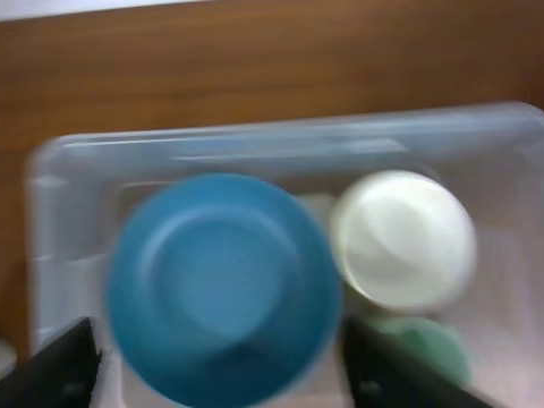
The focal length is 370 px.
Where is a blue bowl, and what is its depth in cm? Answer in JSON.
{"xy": [224, 294], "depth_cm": 36.4}
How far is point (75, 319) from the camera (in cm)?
28.8
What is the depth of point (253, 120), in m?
0.407
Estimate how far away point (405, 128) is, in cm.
27.1
